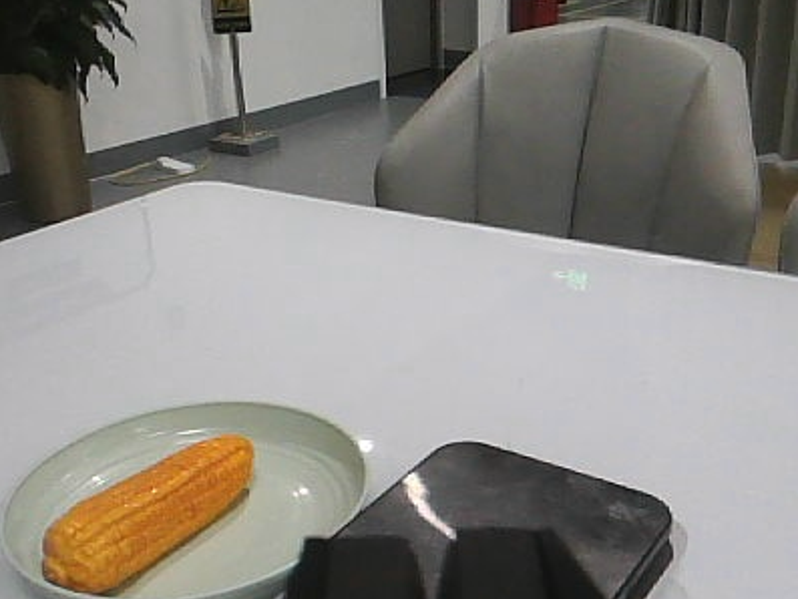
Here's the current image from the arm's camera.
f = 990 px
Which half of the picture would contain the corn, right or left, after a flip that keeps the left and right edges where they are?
Left.
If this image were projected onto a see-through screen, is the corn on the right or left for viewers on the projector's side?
Left.
